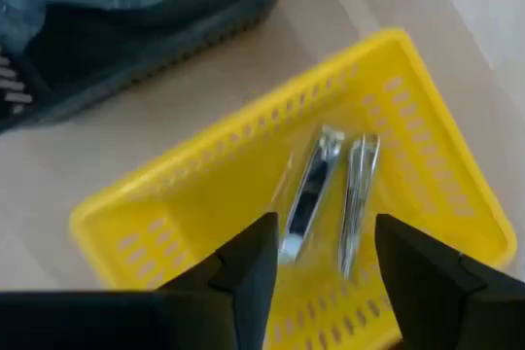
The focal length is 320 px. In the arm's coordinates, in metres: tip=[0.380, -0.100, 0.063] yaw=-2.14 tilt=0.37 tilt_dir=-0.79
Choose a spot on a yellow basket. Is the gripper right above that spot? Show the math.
Yellow basket: pixel (400, 116)
Where the gripper would land: (310, 208)
Gap right in the picture: about 0.041 m
Gap up in the picture: about 0.047 m
Picture right, in the arm's axes = (cos(yaw), sin(yaw)) = (cos(-2.14), sin(-2.14)) = (-0.539, -0.842)
Picture up, in the arm's axes = (-sin(yaw), cos(yaw)) = (0.842, -0.539)
Move = gap right * picture right + gap up * picture up = 0.041 * (-0.539, -0.842) + 0.047 * (0.842, -0.539) = (0.017, -0.060) m
New position = tip + move = (0.380, -0.100) + (0.017, -0.060) = (0.397, -0.160) m
Distance to move = sqrt(0.017^2 + (-0.060)^2) = 0.062 m
Lined up (within 0.02 m)? 0.062 >= 0.02, so no
